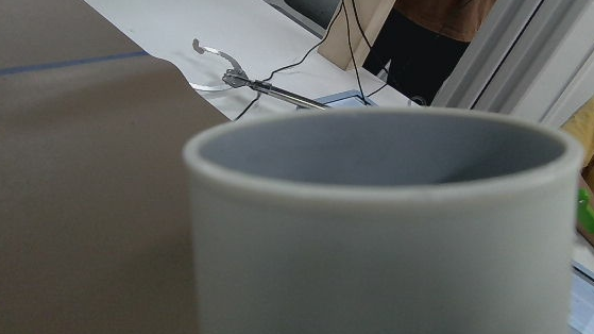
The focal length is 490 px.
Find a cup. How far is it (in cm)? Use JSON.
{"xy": [409, 231], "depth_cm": 8.1}
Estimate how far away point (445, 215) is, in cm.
8.1
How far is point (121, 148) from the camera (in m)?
0.49
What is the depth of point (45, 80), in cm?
52.4
